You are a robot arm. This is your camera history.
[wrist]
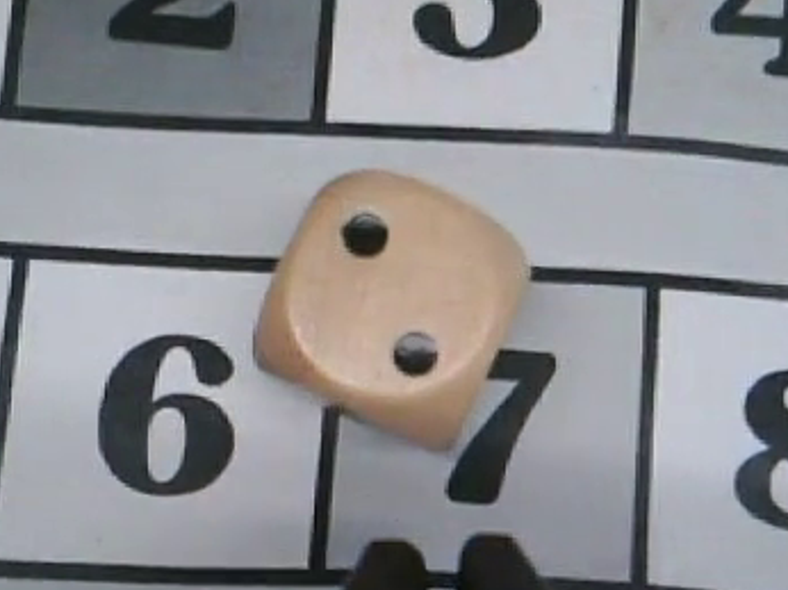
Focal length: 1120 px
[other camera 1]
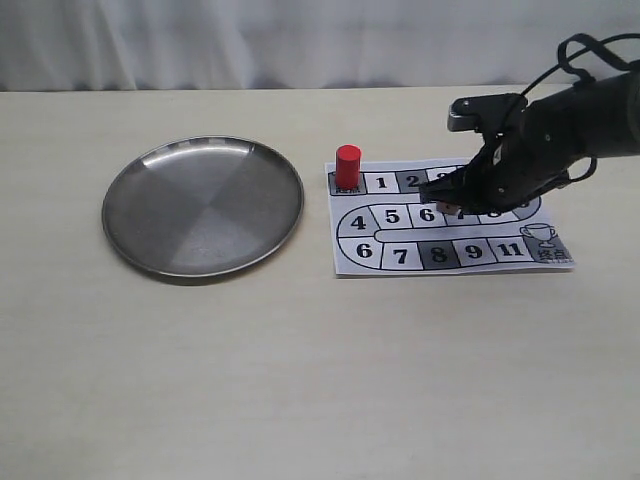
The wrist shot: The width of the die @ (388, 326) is 29 mm.
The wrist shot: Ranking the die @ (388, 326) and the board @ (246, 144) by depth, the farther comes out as the board.
